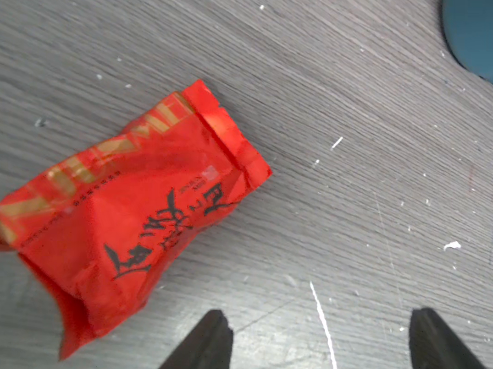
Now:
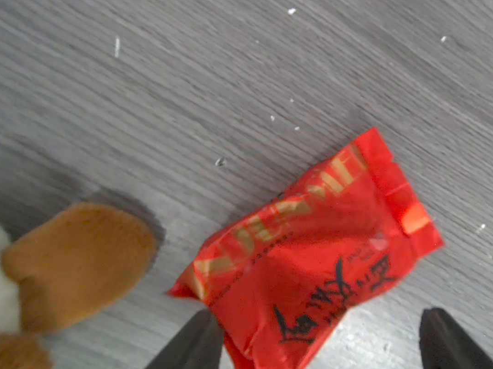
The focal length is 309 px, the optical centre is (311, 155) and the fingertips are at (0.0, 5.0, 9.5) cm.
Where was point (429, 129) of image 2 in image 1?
[259, 82]
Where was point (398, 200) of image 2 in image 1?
[229, 140]
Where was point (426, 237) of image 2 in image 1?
[259, 169]
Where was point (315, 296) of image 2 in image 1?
[147, 225]
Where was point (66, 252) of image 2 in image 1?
out of view
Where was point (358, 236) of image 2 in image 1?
[190, 170]
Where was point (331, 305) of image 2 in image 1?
[165, 230]
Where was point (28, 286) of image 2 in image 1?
out of view
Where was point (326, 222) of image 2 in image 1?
[154, 158]
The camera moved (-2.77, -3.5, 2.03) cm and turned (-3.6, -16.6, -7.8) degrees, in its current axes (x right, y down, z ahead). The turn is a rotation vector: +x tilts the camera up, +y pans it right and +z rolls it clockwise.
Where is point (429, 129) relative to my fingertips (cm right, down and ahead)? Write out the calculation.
Same point in image 1: (259, 82)
Lens distortion: small
Without the rotation = (259, 82) rotated by (3.6, 16.6, 7.8) degrees = (361, 61)
Parallax in x = 361 - 429 = -68 px
Pixels from centre = 361 - 311 = 50 px
Depth = (focal length * move right - pixels from centre * move ahead) / parallax = (309 * (-2.77) - 50 * 2.03) / (-68) = (-855.93 - 101.5) / (-68) = -957.43 / (-68) = 14.1 cm
Right of the camera = (x - centre x) * depth / focal length = (429 - 311) * 14.1 / 309 = 5.4 cm
Down from the camera = (y - centre y) * depth / focal length = (129 - 155) * 14.1 / 309 = -1.2 cm
From the fingertips = (right, down, depth) - fingertips = (5.4, -1.2, 14.1) - (0.0, 5.0, 9.5) = (5.4, -6.2, 4.6) cm
If I closed now, would that point be between the fingertips? no
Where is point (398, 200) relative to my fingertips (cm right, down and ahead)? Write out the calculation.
Same point in image 1: (229, 140)
Lens distortion: small
Without the rotation = (229, 140) rotated by (3.6, 16.6, 7.8) degrees = (324, 116)
Parallax in y = 116 - 200 = -84 px
Pixels from centre = 116 - 155 = -39 px
Depth = (focal length * move down - pixels from centre * move ahead) / parallax = (309 * (-3.5) - (-39) * 2.03) / (-84) = (-1081.5 - (-79.17)) / (-84) = -1002.33 / (-84) = 11.9 cm
Right of the camera = (x - centre x) * depth / focal length = (398 - 311) * 11.9 / 309 = 3.4 cm
Down from the camera = (y - centre y) * depth / focal length = (200 - 155) * 11.9 / 309 = 1.7 cm
From the fingertips = (right, down, depth) - fingertips = (3.4, 1.7, 11.9) - (0.0, 5.0, 9.5) = (3.4, -3.3, 2.4) cm
If I closed now, would that point be between the fingertips? no
